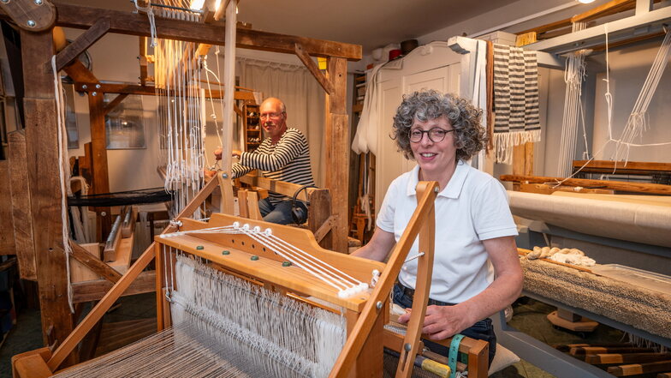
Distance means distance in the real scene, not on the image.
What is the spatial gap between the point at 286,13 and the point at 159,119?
6.14 ft

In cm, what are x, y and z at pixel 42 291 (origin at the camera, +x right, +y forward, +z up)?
(-123, 171, -43)

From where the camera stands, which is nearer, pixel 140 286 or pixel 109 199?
pixel 140 286

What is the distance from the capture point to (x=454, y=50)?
2.47 m

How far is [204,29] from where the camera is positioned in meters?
1.84

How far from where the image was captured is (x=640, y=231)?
2.06 m

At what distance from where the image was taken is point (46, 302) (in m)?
1.72

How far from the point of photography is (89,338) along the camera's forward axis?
2352 millimetres

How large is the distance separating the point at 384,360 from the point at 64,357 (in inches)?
39.5

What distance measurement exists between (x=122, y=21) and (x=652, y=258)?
301 cm

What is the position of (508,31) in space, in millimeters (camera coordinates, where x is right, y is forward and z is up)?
(1641, 3842, 1491)

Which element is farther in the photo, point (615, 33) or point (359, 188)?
point (359, 188)

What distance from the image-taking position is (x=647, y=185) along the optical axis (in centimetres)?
228

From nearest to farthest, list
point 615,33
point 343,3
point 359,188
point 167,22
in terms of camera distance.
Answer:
point 167,22, point 615,33, point 343,3, point 359,188

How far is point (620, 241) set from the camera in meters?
2.44

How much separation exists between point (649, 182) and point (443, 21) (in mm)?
2630

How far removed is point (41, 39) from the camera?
1568mm

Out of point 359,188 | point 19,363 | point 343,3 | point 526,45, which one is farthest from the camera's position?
point 359,188

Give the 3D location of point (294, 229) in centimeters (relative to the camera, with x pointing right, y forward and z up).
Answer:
(-11, 109, -11)

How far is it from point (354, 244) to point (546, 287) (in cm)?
128

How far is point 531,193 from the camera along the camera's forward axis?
8.57 feet

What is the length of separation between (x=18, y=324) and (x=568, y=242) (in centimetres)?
396

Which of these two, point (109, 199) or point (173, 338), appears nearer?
point (173, 338)
